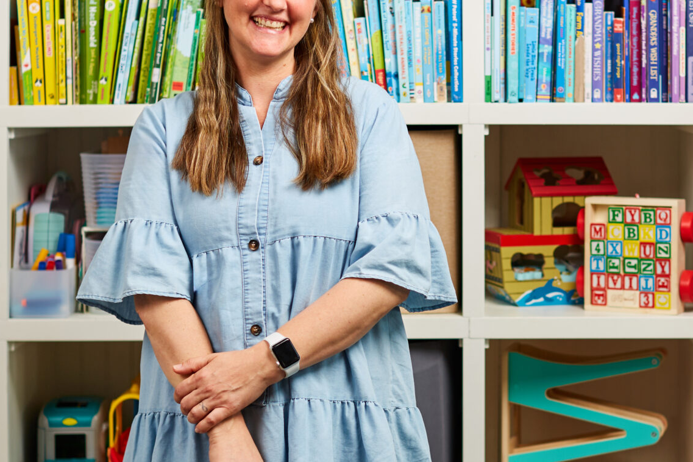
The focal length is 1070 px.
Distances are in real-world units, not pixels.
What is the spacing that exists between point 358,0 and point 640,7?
1.86 feet

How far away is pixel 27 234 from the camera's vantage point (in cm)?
226

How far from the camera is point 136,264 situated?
1.41m

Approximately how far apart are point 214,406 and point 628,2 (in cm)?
122

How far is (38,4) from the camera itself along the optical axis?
7.20 feet

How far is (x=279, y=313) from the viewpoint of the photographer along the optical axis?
1.41m

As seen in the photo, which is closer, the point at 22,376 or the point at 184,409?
the point at 184,409

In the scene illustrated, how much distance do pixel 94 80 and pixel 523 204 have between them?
0.92m

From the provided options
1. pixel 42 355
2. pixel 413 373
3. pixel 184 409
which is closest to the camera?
pixel 184 409

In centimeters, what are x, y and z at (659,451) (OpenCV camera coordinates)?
(72, 51, 242)

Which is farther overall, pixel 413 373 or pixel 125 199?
pixel 413 373

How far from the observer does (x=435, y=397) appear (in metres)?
2.13

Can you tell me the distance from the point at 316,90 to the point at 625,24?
0.89 metres

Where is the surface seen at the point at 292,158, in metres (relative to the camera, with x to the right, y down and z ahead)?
(-0.07, -0.10, 1.43)

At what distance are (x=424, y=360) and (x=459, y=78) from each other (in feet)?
1.85

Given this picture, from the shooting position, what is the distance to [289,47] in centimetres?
148

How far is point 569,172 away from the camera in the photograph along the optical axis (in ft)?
7.41

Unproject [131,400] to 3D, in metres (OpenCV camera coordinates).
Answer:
(-0.47, 0.37, 2.42)

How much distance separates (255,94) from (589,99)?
88 cm

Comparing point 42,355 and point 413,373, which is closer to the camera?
point 413,373

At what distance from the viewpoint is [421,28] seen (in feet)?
6.95

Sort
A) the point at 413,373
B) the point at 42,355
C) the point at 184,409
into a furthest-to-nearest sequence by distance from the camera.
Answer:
the point at 42,355, the point at 413,373, the point at 184,409

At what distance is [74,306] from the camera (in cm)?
226
